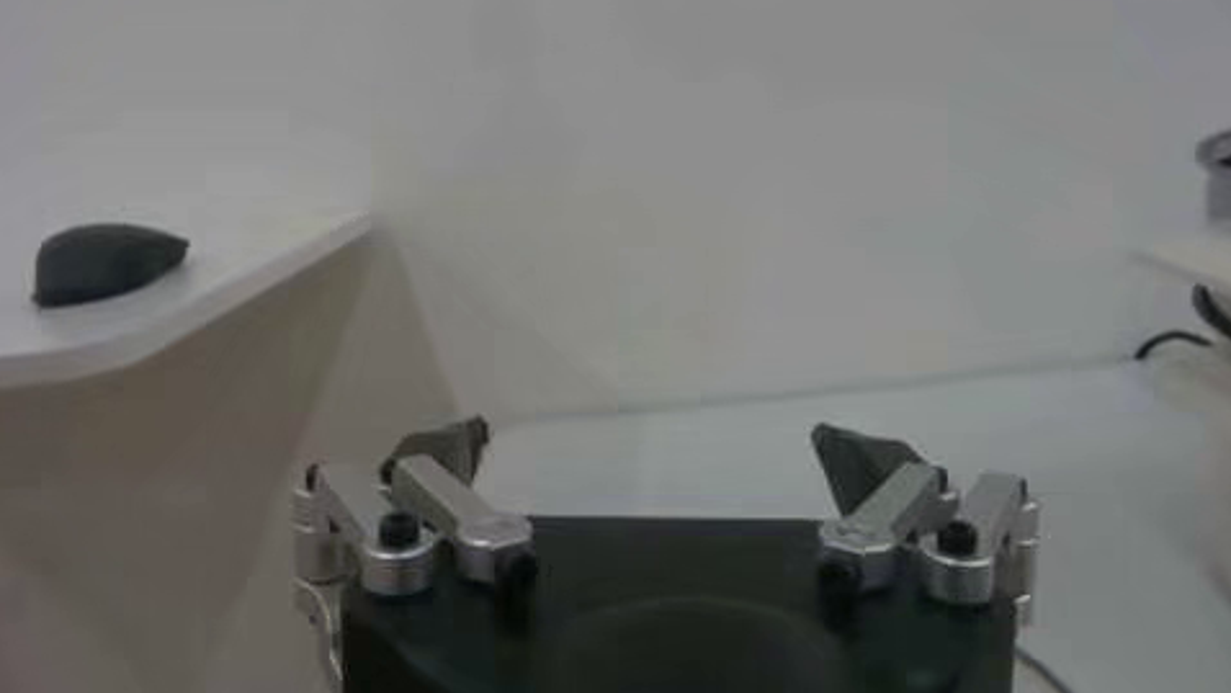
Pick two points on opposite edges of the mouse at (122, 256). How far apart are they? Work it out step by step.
Real size: about 9.2 cm
Opposite edges: (37, 271), (187, 246)
Apparent size = sqrt((187 - 37)^2 + (271 - 246)^2) = 152 px
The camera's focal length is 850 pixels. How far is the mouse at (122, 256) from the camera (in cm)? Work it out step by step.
Depth = focal length * real size / apparent size = 850 * 9.2 / 152 = 51.4 cm
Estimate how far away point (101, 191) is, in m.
0.717
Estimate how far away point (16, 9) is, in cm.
68.1
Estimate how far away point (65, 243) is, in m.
0.485
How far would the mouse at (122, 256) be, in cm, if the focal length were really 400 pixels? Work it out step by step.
Depth = focal length * real size / apparent size = 400 * 9.2 / 152 = 24.2 cm
